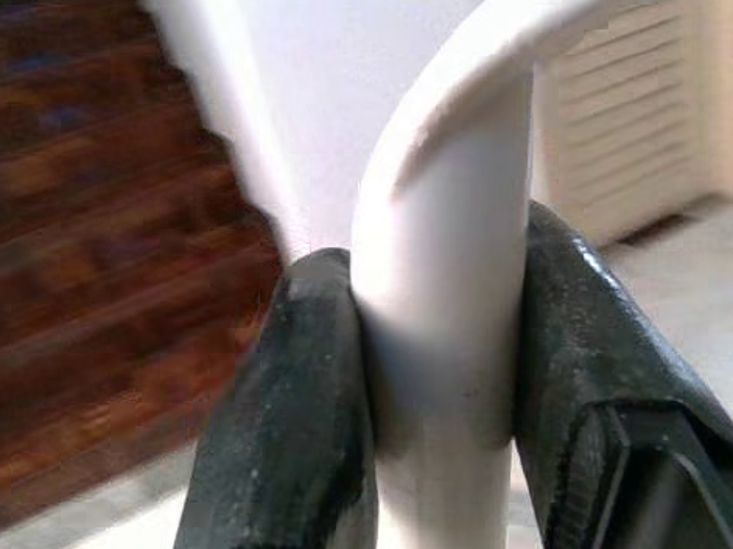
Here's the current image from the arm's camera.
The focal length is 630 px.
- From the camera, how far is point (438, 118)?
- Along the camera's viewing axis, point (438, 118) is 0.060 m out.
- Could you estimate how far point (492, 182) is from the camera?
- Point (492, 182) has a depth from the camera of 0.064 m.
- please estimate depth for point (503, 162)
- In camera coordinates, point (503, 162) has a depth of 0.063 m.
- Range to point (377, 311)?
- The range from the camera to point (377, 311) is 0.073 m.
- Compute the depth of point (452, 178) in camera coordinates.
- The depth at point (452, 178) is 0.063 m.
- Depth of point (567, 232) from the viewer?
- In camera coordinates, point (567, 232) has a depth of 0.082 m.
